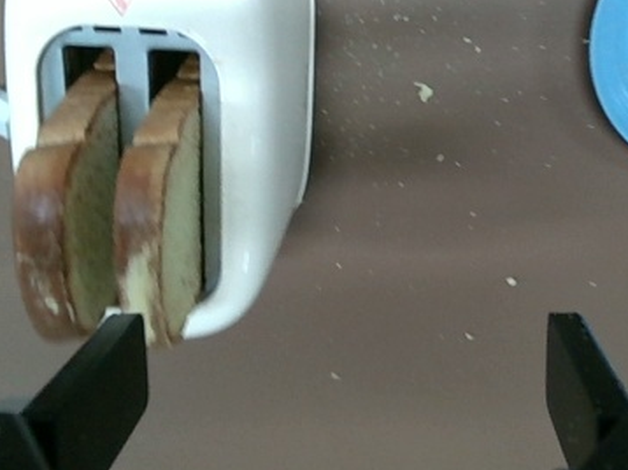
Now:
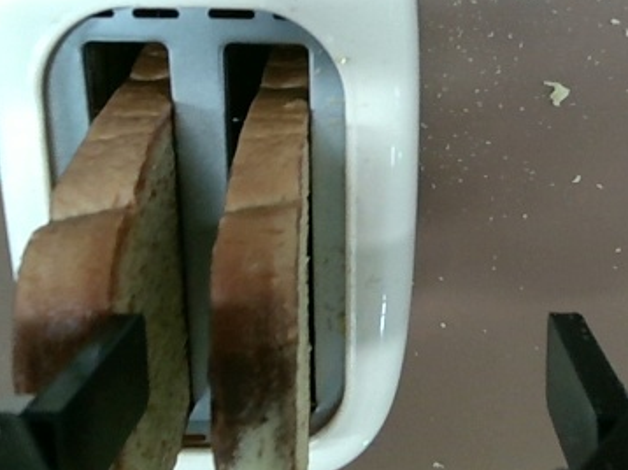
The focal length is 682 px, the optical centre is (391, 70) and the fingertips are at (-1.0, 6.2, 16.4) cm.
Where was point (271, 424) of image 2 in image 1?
[145, 254]
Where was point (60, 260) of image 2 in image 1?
[39, 164]
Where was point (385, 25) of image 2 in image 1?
[246, 41]
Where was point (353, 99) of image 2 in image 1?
[225, 86]
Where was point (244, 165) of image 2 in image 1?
[149, 120]
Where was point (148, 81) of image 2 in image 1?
[103, 70]
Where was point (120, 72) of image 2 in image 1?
[87, 64]
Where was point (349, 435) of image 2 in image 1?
[226, 304]
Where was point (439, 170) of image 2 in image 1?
[336, 146]
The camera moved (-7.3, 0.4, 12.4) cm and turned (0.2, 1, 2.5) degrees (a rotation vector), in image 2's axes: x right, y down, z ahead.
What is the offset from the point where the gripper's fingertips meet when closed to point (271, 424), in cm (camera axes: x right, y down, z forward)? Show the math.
In image 1: (145, 254)
Lens distortion: small
With the camera's turn undone = (145, 254) rotated by (-0.2, -1, -2.5) degrees = (140, 269)
Shift in y = 269 − 424 = -155 px
Pixels from centre = 269 − 70 = 199 px
Depth = (focal length × move down − pixels from centre × move ahead) / shift = (682 × 0.4 − 199 × 12.4) / (-155) = (272.8 − 2467.6) / (-155) = -2194.8 / (-155) = 14.2 cm
Right of the camera = (x − centre x) × depth / focal length = (271 − 391) × 14.2 / 682 = -2.5 cm
Down from the camera = (y − centre y) × depth / focal length = (424 − 70) × 14.2 / 682 = 7.4 cm
Offset = (right, down, depth) − fingertips = (-2.5, 7.4, 14.2) − (-1.0, 6.2, 16.4) = (-1.5, 1.2, -2.2) cm
Would the fingertips close on that exact spot? yes
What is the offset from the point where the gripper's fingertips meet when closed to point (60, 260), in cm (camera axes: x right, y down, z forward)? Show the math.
In image 1: (39, 164)
Lens distortion: small
With the camera's turn undone = (39, 164) rotated by (-0.2, -1, -2.5) degrees = (28, 183)
Shift in y = 183 − 260 = -77 px
Pixels from centre = 183 − 70 = 113 px
Depth = (focal length × move down − pixels from centre × move ahead) / shift = (682 × 0.4 − 113 × 12.4) / (-77) = (272.8 − 1401.2) / (-77) = -1128.4 / (-77) = 14.7 cm
Right of the camera = (x − centre x) × depth / focal length = (60 − 391) × 14.7 / 682 = -7.1 cm
Down from the camera = (y − centre y) × depth / focal length = (260 − 70) × 14.7 / 682 = 4.1 cm
Offset = (right, down, depth) − fingertips = (-7.1, 4.1, 14.7) − (-1.0, 6.2, 16.4) = (-6.1, -2.1, -1.7) cm
Would the fingertips close on that exact spot? no
